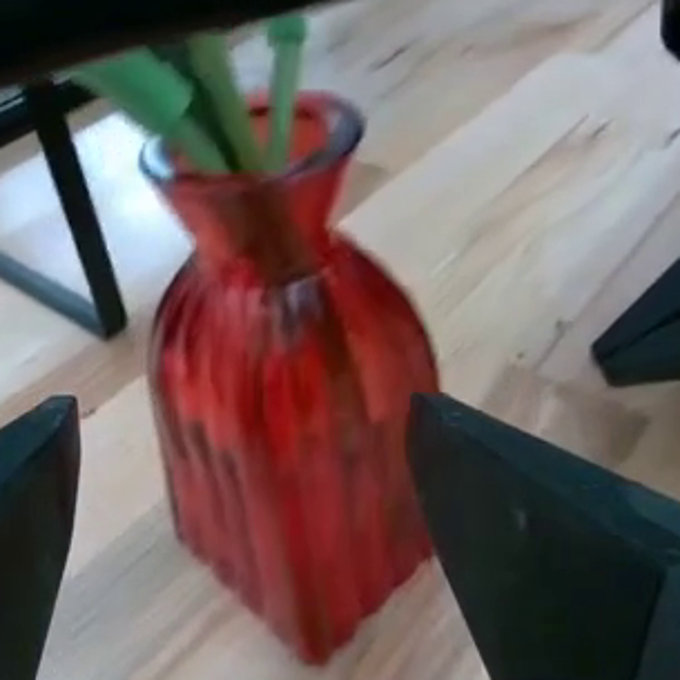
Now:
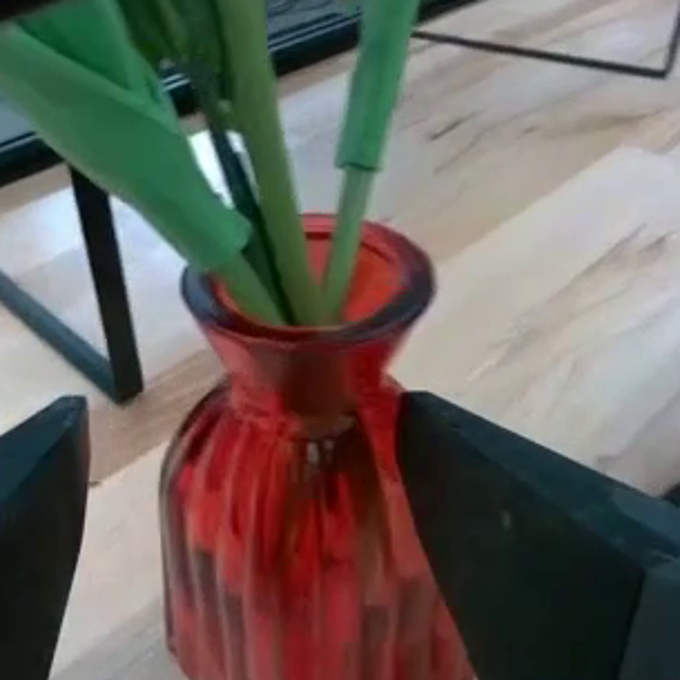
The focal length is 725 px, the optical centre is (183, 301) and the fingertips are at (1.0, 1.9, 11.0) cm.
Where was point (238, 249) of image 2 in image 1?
[182, 109]
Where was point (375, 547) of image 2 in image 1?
[349, 394]
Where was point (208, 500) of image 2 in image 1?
[191, 374]
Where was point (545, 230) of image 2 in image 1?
[491, 134]
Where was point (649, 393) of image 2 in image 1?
[600, 260]
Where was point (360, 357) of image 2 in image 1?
[309, 197]
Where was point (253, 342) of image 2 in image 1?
[211, 192]
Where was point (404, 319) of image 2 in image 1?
[343, 158]
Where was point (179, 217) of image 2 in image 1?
[131, 78]
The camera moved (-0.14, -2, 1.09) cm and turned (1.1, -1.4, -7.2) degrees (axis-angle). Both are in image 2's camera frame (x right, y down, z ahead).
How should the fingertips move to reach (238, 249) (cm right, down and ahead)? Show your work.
Same point in image 1: (182, 109)
Lens distortion: small
With the camera's turn undone = (182, 109) rotated by (-1.1, 1.4, 7.2) degrees = (223, 126)
Parallax in y = 126 − 249 = -123 px
Pixels from centre = 126 − 301 = -175 px
Depth = (focal length × move down − pixels from centre × move ahead) ÷ parallax = (725 × (-2) − (-175) × 1.09) ÷ (-123) = (-1450 − (-190.75)) ÷ (-123) = -1259.25 ÷ (-123) = 10.2 cm
Right of the camera = (x − centre x) × depth ÷ focal length = (238 − 183) × 10.2 ÷ 725 = 0.8 cm
Down from the camera = (y − centre y) × depth ÷ focal length = (249 − 301) × 10.2 ÷ 725 = -0.7 cm
From the fingertips = (right, down, depth) − fingertips = (0.8, -0.7, 10.2) − (1.0, 1.9, 11.0) = (-0.2, -2.6, -0.8) cm
Between the fingers? no
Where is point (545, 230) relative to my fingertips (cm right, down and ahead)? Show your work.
Same point in image 1: (491, 134)
Lens distortion: small
With the camera's turn undone = (491, 134) rotated by (-1.1, 1.4, 7.2) degrees = (529, 188)
Parallax in y = 188 − 230 = -42 px
Pixels from centre = 188 − 301 = -113 px
Depth = (focal length × move down − pixels from centre × move ahead) ÷ parallax = (725 × (-2) − (-113) × 1.09) ÷ (-42) = (-1450 − (-123.17)) ÷ (-42) = -1326.83 ÷ (-42) = 31.6 cm
Right of the camera ≈ 15.9 cm
Down from the camera ≈ -3.1 cm
From the fingertips = (right, down, depth) − fingertips = (15.9, -3.1, 31.6) − (1.0, 1.9, 11.0) = (14.9, -5.0, 20.6) cm
Between the fingers? no
